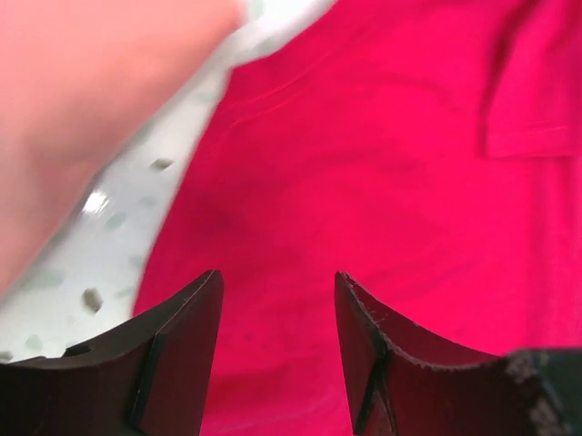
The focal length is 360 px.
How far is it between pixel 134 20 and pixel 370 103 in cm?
13.0

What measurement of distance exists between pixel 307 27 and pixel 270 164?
76 millimetres

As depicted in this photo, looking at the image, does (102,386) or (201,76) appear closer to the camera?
(102,386)

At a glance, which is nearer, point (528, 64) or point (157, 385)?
point (157, 385)

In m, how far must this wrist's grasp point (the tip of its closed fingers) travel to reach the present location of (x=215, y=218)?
0.069

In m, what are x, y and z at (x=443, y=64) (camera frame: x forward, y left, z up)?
(0.217, -0.091, 0.097)

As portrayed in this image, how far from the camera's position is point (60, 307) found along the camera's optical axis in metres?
0.186

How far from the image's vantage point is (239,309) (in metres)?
0.216

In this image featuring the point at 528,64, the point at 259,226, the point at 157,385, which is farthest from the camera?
the point at 528,64

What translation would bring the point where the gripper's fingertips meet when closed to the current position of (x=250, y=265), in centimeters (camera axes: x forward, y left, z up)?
(6.3, 1.9, -0.2)

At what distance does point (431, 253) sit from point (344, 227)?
73 mm

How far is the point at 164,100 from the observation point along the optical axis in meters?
0.158

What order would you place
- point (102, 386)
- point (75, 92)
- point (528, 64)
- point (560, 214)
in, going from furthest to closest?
1. point (560, 214)
2. point (528, 64)
3. point (75, 92)
4. point (102, 386)

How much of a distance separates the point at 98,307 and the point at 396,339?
6.84 inches

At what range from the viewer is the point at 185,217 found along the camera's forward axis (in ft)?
0.638

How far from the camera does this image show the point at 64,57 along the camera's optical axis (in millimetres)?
126

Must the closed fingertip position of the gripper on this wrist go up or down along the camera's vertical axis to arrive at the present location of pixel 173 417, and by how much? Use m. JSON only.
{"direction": "down", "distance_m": 0.025}

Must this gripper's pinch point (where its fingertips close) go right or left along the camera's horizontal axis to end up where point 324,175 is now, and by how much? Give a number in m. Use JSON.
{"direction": "right", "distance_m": 0.024}

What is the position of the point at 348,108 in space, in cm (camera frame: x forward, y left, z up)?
(20.5, -3.0, 6.5)

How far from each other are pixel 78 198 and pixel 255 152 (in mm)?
90

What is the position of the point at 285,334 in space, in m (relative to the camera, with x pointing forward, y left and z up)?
(0.229, 0.007, -0.074)

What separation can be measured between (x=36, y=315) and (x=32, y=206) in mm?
75

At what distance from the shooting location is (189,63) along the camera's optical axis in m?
0.150

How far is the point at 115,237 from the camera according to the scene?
18.7cm

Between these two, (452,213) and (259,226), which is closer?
(259,226)

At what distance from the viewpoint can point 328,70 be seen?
19.6 centimetres

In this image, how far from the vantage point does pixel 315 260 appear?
22.3 cm
